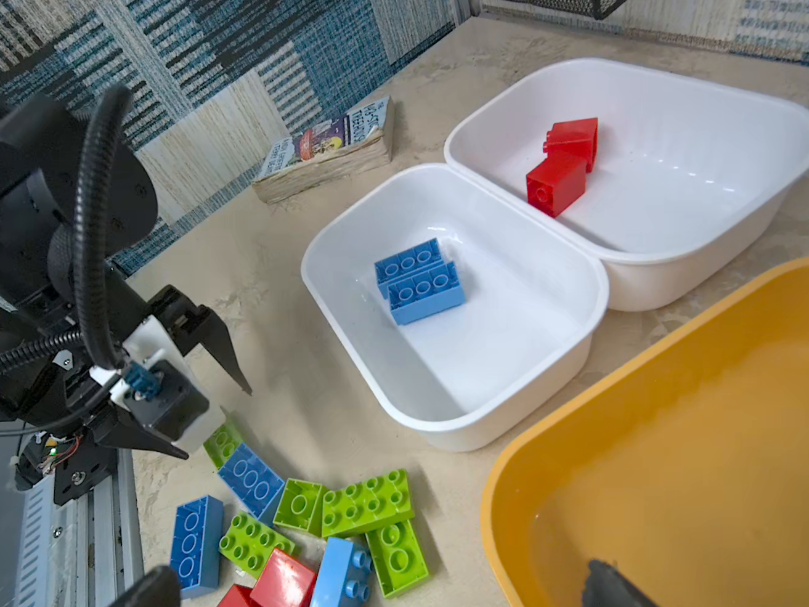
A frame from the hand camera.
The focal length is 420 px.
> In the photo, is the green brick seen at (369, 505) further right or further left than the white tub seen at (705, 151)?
left
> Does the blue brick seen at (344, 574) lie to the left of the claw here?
yep
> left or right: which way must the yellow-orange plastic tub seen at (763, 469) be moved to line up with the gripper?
left
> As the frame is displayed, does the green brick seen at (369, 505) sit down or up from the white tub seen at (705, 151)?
down
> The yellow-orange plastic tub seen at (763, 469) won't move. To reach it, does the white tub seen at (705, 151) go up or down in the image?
down
